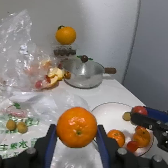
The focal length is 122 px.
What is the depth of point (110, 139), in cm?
9.5
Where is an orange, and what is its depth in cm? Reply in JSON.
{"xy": [76, 127], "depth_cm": 10.3}
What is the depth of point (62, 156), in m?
0.229
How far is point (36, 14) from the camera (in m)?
0.482
